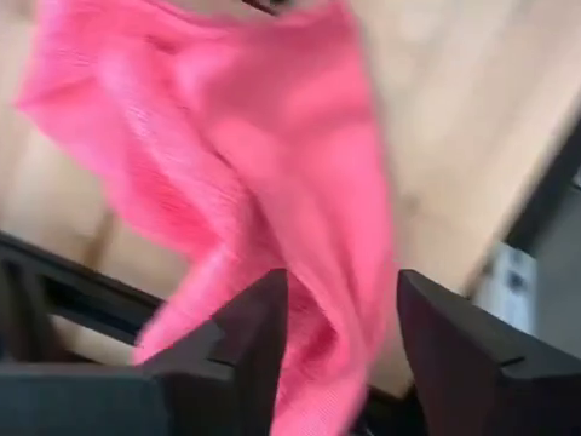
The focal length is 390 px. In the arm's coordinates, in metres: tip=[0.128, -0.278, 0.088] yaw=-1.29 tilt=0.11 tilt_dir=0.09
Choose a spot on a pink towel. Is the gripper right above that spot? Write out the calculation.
Pink towel: at (210, 109)
Going straight down, the gripper lands at: (329, 219)
Error right in the picture ≈ -0.053 m
Error up in the picture ≈ 0.052 m
Picture right, in the arm's axes = (cos(yaw), sin(yaw)) = (cos(-1.29), sin(-1.29)) = (0.277, -0.961)
Picture up, in the arm's axes = (-sin(yaw), cos(yaw)) = (0.961, 0.277)
Move = error right · picture right + error up · picture up = -0.053 · (0.277, -0.961) + 0.052 · (0.961, 0.277) = (0.035, 0.065) m
Target = tip + move = (0.128, -0.278) + (0.035, 0.065) = (0.163, -0.213) m
Length of the move = √(0.035² + 0.065²) = 0.074 m
Lined up (within 0.02 m)? 0.074 ≥ 0.02, so no
